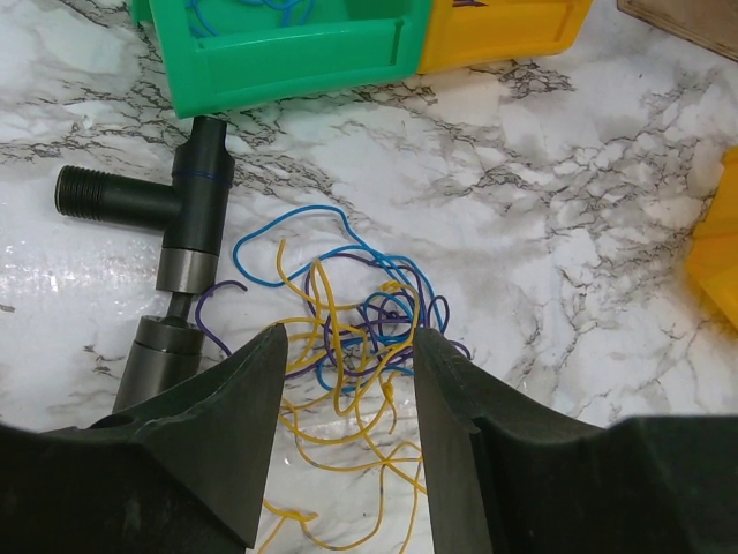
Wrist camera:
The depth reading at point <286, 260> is 22 centimetres.
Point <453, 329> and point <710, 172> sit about 30 centimetres from each other.
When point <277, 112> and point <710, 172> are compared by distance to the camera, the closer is point <277, 112>.
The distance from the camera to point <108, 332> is 19 centimetres.
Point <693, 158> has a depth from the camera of 38 centimetres.
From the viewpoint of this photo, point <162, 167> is 20 centimetres away.
